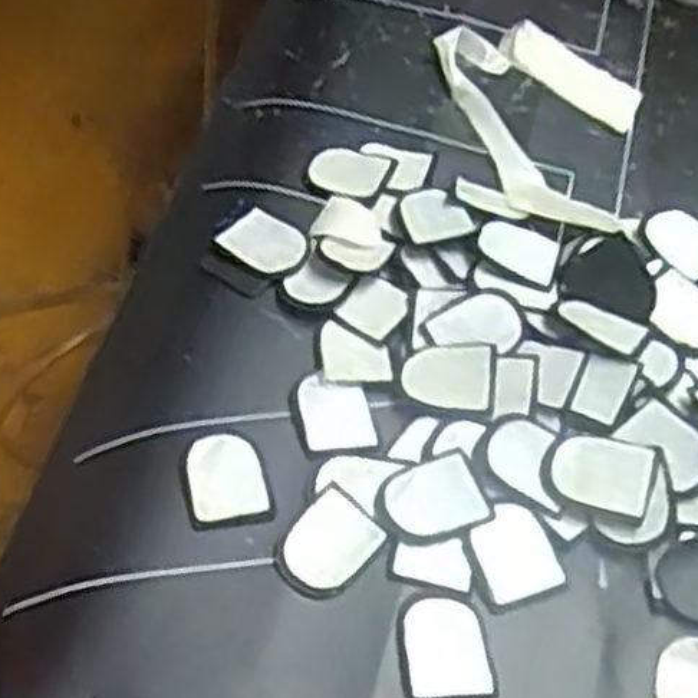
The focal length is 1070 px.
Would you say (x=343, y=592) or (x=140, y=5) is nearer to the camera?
(x=343, y=592)

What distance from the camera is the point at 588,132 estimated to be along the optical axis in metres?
0.470

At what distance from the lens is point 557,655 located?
1.080 ft

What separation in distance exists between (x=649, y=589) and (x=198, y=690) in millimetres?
142

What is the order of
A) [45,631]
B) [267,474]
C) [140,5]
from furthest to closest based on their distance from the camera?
[140,5] → [267,474] → [45,631]

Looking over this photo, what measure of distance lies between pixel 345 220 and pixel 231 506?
132 millimetres

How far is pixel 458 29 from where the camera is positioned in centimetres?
47.5

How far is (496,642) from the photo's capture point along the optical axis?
330 mm

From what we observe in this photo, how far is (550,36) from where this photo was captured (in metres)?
0.494

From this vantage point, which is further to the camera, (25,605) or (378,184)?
(378,184)

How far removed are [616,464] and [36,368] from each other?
0.950 meters

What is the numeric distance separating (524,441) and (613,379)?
3.8cm

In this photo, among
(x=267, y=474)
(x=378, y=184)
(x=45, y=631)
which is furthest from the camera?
(x=378, y=184)

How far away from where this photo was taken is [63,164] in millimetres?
1382

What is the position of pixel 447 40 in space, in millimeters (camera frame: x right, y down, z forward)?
(42, -135, 477)

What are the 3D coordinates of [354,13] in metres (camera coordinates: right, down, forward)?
(0.002, -0.154, 0.497)

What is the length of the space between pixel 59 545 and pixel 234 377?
0.085 m

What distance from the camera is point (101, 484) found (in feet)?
1.150

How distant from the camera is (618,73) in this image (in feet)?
1.598

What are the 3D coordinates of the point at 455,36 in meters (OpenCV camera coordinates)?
(0.046, -0.137, 0.476)

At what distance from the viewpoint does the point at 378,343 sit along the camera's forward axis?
389mm

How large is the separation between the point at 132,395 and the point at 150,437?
1.9 cm
